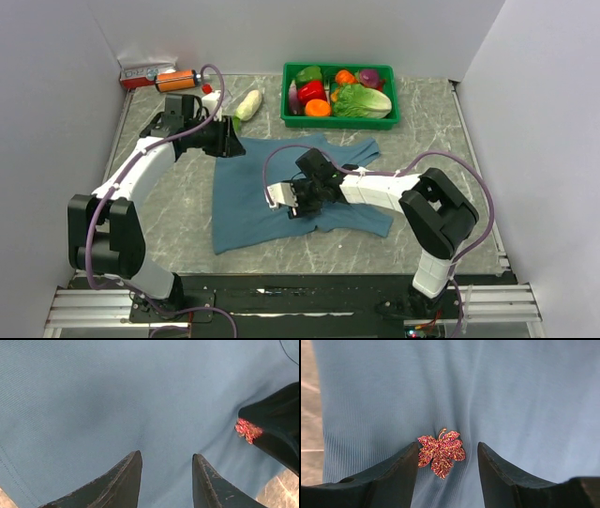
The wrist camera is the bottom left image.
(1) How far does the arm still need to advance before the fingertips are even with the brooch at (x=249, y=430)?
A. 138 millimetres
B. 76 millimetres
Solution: A
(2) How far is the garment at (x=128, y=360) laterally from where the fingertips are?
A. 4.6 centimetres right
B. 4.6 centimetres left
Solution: B
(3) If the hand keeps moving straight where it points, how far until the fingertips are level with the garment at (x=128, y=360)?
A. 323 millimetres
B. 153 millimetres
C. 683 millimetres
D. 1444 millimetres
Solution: B
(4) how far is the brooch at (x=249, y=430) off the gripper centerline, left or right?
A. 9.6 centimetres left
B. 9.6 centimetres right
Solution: B
